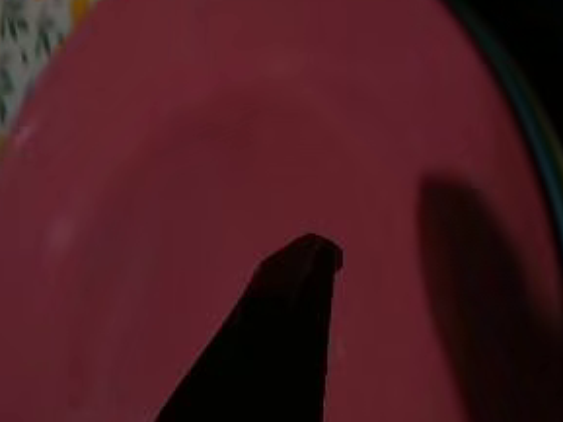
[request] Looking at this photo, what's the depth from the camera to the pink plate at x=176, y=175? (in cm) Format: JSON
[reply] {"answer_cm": 20.7}
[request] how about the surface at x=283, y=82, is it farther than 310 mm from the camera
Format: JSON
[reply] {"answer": false}
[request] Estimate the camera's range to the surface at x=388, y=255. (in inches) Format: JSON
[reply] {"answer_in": 5.6}
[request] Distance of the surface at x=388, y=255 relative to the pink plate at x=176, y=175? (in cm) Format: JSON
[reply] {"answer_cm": 8.1}
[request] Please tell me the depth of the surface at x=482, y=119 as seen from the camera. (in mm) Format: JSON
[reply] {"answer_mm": 120}
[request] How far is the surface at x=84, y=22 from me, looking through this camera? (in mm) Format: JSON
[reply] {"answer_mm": 224}
